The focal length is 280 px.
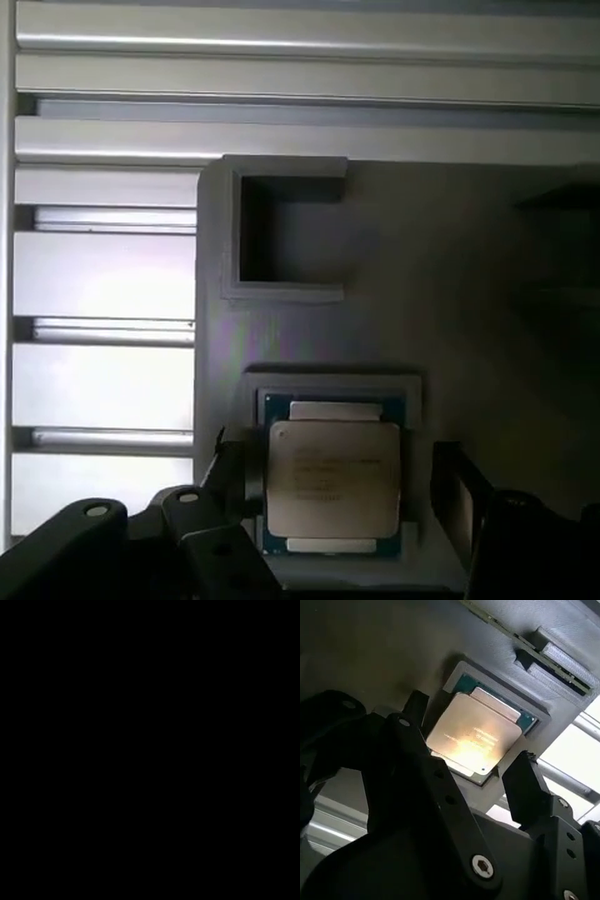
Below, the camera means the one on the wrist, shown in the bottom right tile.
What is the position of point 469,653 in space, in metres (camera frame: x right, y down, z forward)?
(0.010, -0.049, 0.140)

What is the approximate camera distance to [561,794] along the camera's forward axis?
0.196m

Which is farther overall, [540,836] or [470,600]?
[470,600]

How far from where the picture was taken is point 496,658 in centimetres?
14.1

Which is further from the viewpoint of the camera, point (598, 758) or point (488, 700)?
point (598, 758)

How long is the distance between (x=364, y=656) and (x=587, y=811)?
0.185m

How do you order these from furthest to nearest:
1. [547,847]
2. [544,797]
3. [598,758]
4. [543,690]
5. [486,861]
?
[598,758] > [543,690] > [544,797] > [547,847] > [486,861]

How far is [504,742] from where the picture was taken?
14.9 centimetres

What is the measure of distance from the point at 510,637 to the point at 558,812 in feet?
0.279

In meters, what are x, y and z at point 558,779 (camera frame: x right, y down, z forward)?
(0.075, 0.020, 0.189)

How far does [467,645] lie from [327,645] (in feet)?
0.231

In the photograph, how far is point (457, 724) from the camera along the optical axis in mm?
145

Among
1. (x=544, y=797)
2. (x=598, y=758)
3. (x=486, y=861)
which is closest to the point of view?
(x=486, y=861)

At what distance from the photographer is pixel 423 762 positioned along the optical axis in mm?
91

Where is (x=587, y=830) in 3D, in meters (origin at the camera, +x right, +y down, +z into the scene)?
(0.054, 0.032, 0.107)

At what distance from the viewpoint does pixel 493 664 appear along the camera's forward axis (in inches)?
5.60

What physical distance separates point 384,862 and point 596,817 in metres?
0.192

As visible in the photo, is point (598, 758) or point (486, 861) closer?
point (486, 861)

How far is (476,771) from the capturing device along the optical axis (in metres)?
0.160

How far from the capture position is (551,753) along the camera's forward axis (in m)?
0.178

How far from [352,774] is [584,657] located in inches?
6.06

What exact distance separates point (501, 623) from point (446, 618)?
0.088 feet

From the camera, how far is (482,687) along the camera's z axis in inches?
5.42
